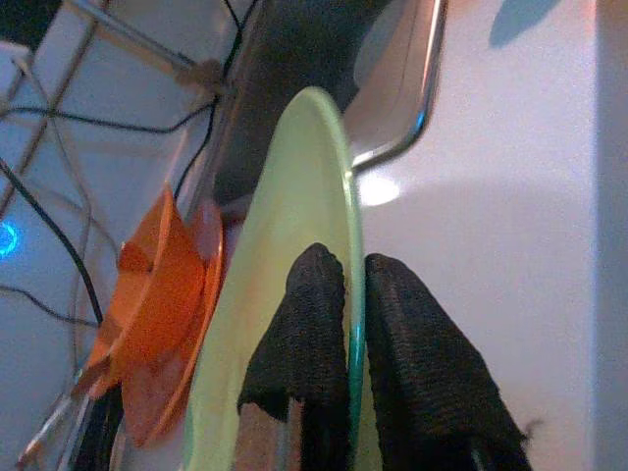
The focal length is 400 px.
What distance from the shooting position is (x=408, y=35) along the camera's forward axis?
0.745 feet

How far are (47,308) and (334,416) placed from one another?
520mm

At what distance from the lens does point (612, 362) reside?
0.11m

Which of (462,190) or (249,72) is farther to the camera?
(249,72)

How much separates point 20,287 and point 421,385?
20.93 inches

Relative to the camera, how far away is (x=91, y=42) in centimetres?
52.0

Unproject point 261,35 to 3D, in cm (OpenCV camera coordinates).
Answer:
(-8.2, -29.9, 58.8)

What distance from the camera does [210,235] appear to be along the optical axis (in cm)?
38.3

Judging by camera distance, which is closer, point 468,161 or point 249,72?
point 468,161

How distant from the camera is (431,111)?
18.9cm

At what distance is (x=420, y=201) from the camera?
6.70 inches

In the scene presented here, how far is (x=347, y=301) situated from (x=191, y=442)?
21.9cm

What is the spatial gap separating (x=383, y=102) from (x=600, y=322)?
0.517ft

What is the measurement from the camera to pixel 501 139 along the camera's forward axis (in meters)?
0.15

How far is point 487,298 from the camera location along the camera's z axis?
0.420 feet

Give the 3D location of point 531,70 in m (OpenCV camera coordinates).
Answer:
(0.082, -0.064, 0.152)

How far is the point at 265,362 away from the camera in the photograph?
0.217 ft

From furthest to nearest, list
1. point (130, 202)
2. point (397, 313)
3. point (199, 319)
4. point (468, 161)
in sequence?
point (130, 202) > point (199, 319) > point (468, 161) > point (397, 313)

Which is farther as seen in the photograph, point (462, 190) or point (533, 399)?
point (462, 190)

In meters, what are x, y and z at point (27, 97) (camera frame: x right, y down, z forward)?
(-0.342, -0.166, 0.469)

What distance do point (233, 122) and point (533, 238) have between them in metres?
0.48

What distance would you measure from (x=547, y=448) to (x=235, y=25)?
0.72 metres

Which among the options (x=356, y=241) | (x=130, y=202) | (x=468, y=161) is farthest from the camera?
(x=130, y=202)
